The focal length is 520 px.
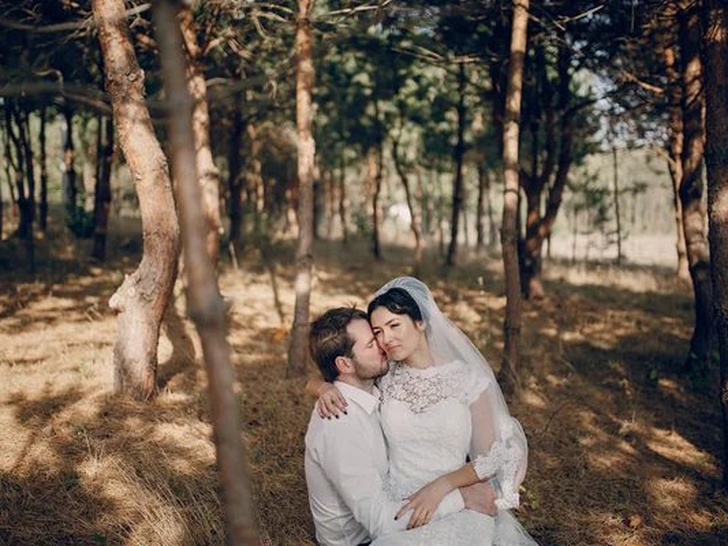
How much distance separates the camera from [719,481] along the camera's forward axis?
15.4 ft

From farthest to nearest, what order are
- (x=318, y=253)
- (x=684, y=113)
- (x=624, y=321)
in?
(x=318, y=253) → (x=624, y=321) → (x=684, y=113)

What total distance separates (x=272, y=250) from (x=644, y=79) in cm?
1102

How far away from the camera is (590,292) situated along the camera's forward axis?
39.3 feet

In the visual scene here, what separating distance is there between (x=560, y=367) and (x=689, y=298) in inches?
210

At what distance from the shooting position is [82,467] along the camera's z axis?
13.7 feet

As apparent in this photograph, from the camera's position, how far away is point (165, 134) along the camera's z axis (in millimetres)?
16163

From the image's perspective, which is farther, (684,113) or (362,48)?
(362,48)

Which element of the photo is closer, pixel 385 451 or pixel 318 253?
pixel 385 451

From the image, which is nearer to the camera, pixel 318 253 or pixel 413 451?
pixel 413 451

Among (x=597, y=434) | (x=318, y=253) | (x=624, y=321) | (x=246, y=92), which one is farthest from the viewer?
(x=318, y=253)

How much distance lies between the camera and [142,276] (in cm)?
517

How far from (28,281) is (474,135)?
1370 cm

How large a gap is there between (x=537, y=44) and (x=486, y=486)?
7.33 metres

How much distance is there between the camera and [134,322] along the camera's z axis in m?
5.12

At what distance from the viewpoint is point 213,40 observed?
8151 mm

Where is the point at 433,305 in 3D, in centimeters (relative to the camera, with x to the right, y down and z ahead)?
(47, 22, 356)

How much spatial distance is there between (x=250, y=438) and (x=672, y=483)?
387 centimetres

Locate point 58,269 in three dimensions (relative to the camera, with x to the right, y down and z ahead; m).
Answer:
(-6.71, -0.08, 11.51)

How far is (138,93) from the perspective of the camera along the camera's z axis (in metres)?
5.10

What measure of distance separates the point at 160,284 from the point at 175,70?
4.70m

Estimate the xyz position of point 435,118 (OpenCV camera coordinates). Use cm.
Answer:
(243, -530, 1793)

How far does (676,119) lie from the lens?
29.2ft
